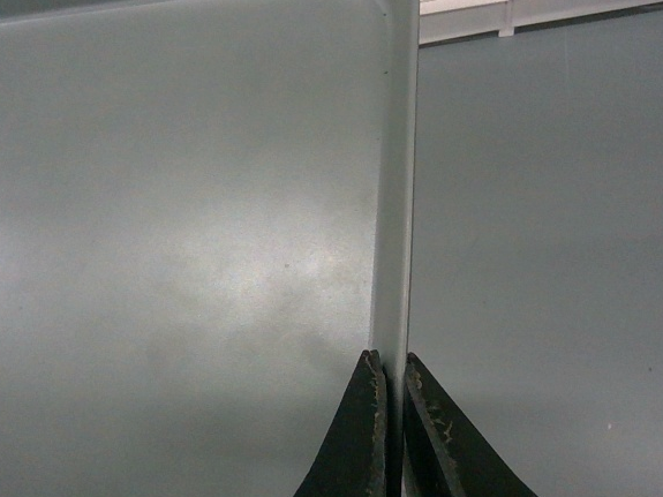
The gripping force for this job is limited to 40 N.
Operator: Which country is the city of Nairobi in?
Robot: Kenya
Operator: Between the point at (x=397, y=347) and the point at (x=105, y=293), which is further from where the shot was taken? Tell me briefly.
Robot: My answer is the point at (x=105, y=293).
Operator: Where along the depth axis is the point at (x=236, y=193), counting from the camera? Tell me briefly.
Robot: Around 0.126 meters.
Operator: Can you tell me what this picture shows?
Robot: Two dark, pointed gripper fingers are at the raised edge of a smooth grey tray-like object, with another plain grey surface to the right.
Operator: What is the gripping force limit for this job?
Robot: The gripping force limit is 40 N.
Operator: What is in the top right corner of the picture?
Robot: A white rail or ledge
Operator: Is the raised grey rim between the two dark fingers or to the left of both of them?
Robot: Between
Operator: Which of the point at (x=188, y=69) and the point at (x=377, y=159) is at the greater distance from the camera? Tell me briefly.
Robot: The farther one is the point at (x=188, y=69).
Operator: How much farther off is the point at (x=81, y=29) than the silver tray @ (x=172, y=231)? Tell me briefly.
Robot: 0.036 meters, approximately.
